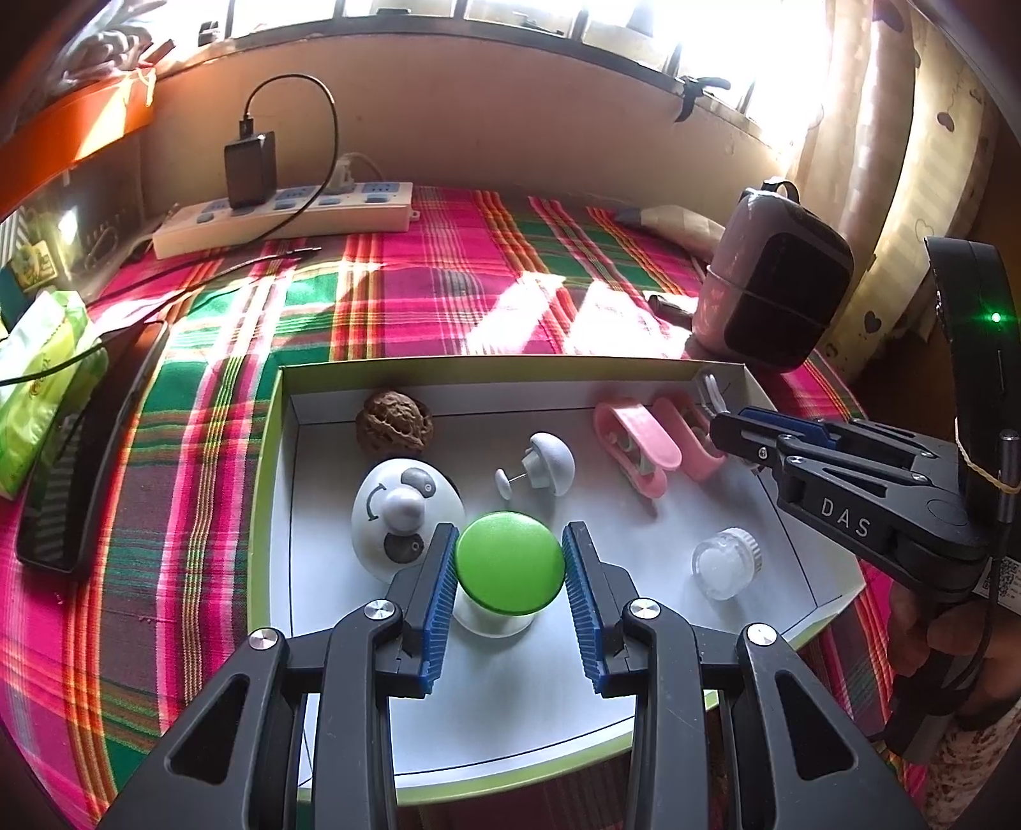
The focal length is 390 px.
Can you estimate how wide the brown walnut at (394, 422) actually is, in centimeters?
Approx. 3 centimeters.
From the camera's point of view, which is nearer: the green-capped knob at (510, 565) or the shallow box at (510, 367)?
The green-capped knob.
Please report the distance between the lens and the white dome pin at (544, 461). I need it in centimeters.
Approx. 15 centimeters.
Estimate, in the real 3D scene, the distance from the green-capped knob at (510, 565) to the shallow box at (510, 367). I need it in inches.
Approx. 3 inches.
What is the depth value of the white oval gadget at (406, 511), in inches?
Approx. 5 inches.
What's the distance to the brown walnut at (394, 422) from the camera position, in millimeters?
Approx. 138 millimeters.
